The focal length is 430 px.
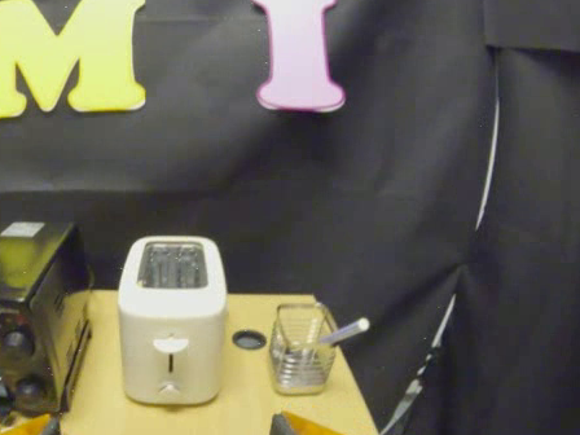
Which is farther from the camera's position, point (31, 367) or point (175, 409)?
point (175, 409)

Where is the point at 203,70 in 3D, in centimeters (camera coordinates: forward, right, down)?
(69.7, -13.6, -30.3)

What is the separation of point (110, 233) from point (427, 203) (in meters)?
0.647

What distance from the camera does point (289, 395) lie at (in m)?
0.470

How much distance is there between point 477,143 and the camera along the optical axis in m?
0.836

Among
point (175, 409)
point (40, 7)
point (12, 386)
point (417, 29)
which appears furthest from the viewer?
point (417, 29)

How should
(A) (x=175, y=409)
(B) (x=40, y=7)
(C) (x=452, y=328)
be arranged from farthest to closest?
(C) (x=452, y=328) → (B) (x=40, y=7) → (A) (x=175, y=409)

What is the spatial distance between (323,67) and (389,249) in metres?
0.421

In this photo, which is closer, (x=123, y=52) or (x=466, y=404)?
(x=123, y=52)

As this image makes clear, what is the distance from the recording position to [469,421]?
77.9 centimetres

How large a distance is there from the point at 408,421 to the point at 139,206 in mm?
946

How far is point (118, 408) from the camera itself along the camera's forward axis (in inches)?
15.66

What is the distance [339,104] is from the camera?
0.757m

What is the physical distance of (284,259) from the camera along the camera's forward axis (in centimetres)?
81.2

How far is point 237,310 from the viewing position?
0.649 m

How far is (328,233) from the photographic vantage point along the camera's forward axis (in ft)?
2.682

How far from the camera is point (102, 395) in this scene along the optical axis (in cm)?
41.2

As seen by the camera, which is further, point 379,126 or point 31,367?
point 379,126

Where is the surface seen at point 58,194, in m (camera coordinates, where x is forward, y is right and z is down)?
(0.688, -0.425, -0.057)

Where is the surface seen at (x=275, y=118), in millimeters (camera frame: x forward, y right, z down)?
(741, -18, -203)

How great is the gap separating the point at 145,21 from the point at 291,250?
56.6cm

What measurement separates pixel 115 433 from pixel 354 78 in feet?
2.467

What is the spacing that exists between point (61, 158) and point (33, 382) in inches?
19.83
